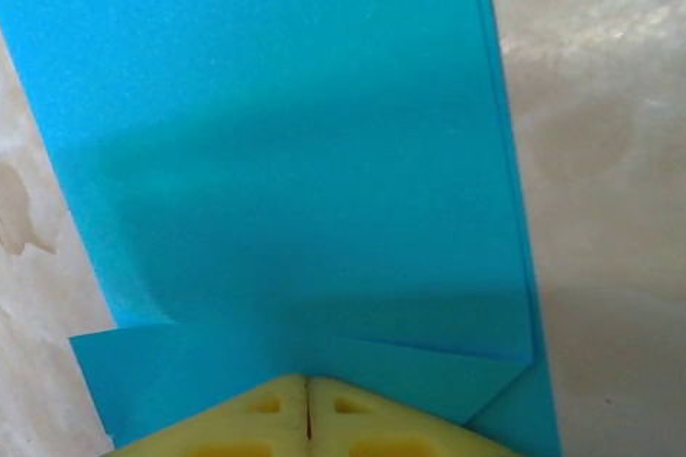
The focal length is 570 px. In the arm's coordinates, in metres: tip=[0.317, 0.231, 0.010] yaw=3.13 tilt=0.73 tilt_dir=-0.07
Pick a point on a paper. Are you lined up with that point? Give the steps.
Paper: pixel (275, 99)
Where the gripper would land if lowered straight down: (313, 400)
Error right in the image ≈ -0.006 m
Error up in the image ≈ 0.050 m
Image right, in the arm's axes = (cos(yaw), sin(yaw)) = (cos(3.13), sin(3.13)) = (-1.000, 0.012)
Image up, in the arm's axes = (-sin(yaw), cos(yaw)) = (-0.012, -1.000)
Move = error right * image right + error up * image up = -0.006 * (-1.000, 0.012) + 0.050 * (-0.012, -1.000) = (0.005, -0.050) m
New position = tip + move = (0.317, 0.231) + (0.005, -0.050) = (0.322, 0.181) m
Distance to move = sqrt(0.005^2 + (-0.050)^2) = 0.050 m
Lined up (within 0.02 m)? 0.050 >= 0.02, so no
